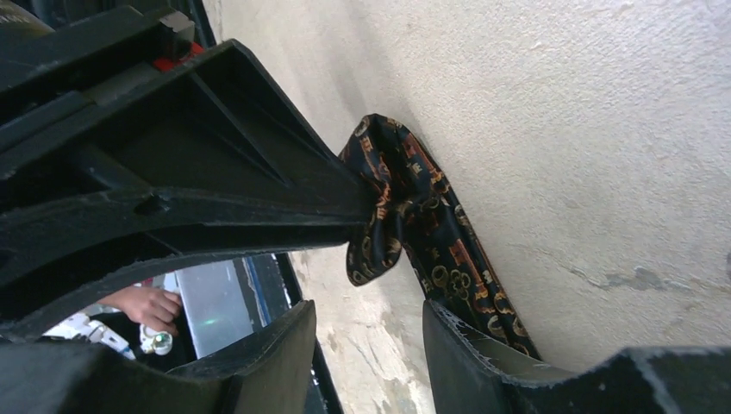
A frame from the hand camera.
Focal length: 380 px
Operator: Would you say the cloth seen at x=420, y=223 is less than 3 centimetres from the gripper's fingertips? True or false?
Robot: false
